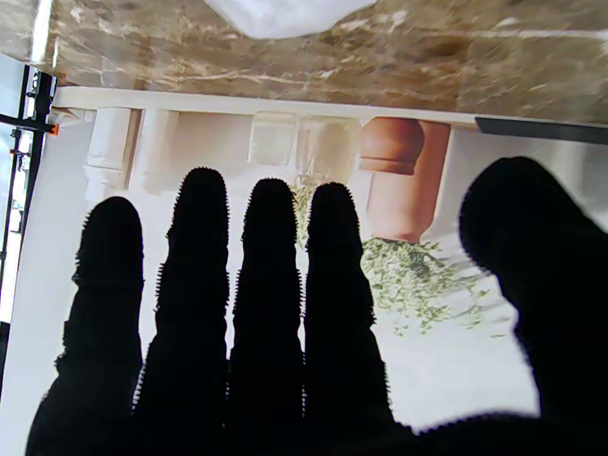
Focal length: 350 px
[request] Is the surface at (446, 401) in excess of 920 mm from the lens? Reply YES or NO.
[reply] NO.
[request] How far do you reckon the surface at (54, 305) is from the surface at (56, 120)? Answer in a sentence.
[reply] Going straight from the surface at (54, 305) to the surface at (56, 120) covers 378 mm.
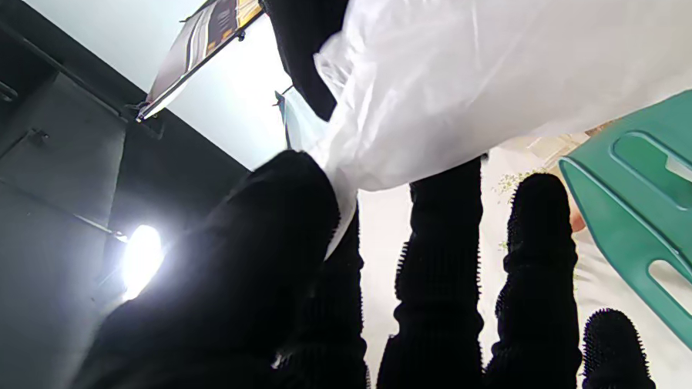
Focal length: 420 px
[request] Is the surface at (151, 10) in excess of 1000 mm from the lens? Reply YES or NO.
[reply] YES.
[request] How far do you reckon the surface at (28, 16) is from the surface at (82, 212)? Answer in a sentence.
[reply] Going straight from the surface at (28, 16) to the surface at (82, 212) covers 1834 mm.
